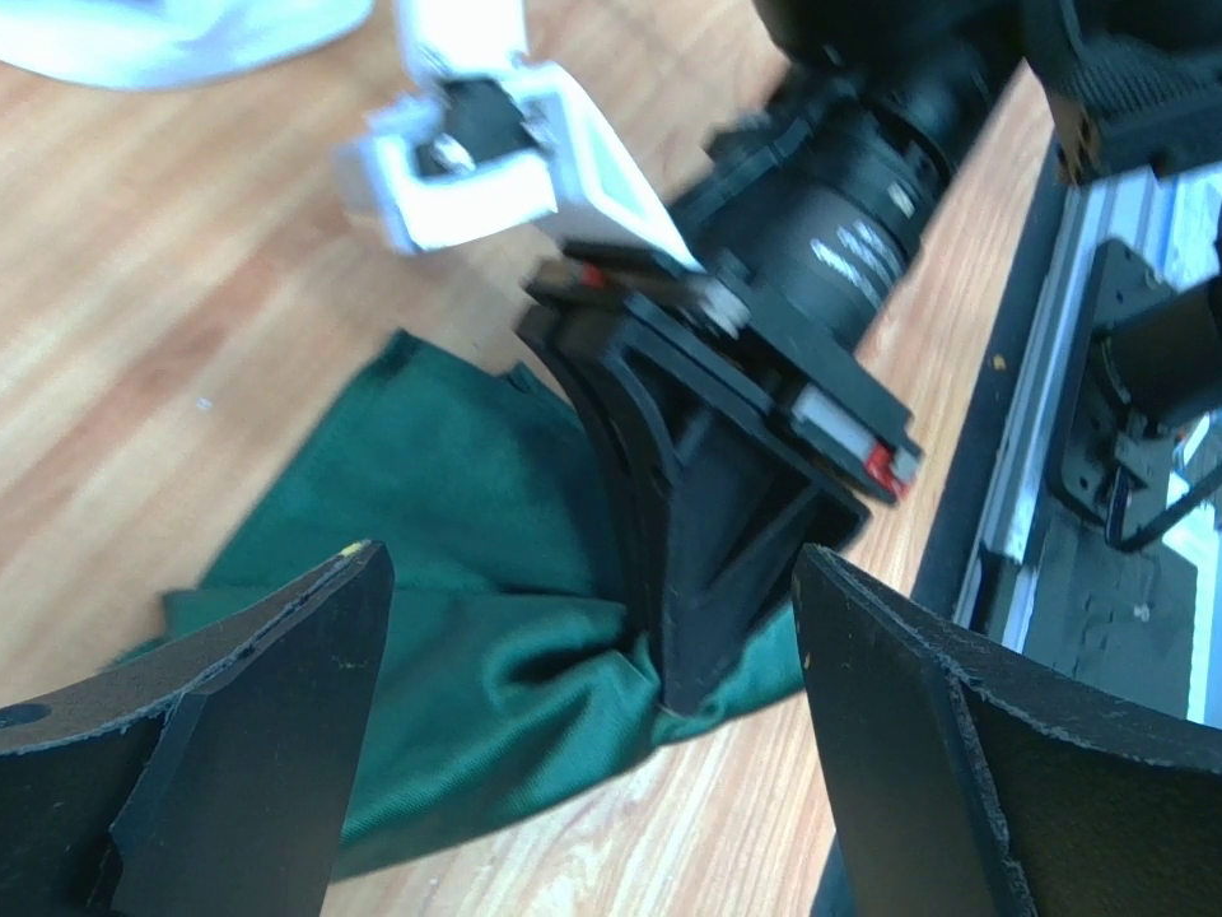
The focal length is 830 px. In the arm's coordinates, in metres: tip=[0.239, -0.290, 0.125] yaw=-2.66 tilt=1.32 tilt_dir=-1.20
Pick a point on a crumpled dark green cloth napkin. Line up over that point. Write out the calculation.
Crumpled dark green cloth napkin: pixel (439, 575)
Where the gripper would land: (453, 667)
Error right in the image ≈ -0.004 m
Error up in the image ≈ 0.029 m
Image right, in the arm's axes = (cos(yaw), sin(yaw)) = (cos(-2.66), sin(-2.66)) = (-0.886, -0.463)
Image up, in the arm's axes = (-sin(yaw), cos(yaw)) = (0.463, -0.886)
Move = error right · image right + error up · image up = -0.004 · (-0.886, -0.463) + 0.029 · (0.463, -0.886) = (0.017, -0.024) m
Target = tip + move = (0.239, -0.290) + (0.017, -0.024) = (0.256, -0.314) m
Length of the move = √(0.017² + (-0.024)²) = 0.029 m
Lined up before the move (within 0.02 m)? 0.029 ≥ 0.02, so no
